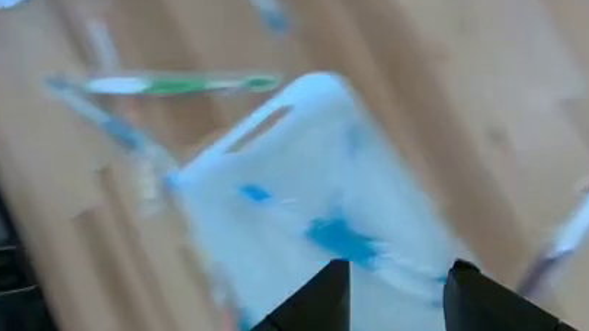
- Is the spot at pixel (19, 244) less than 20 cm from the camera? (Y/N)
= N
- What's the camera depth reading for the spot at pixel (197, 113) in centimetres?
= 42.7
- Please tell me the depth of the spot at pixel (269, 95) as seen from the camera. (in centimetres)
= 40.6
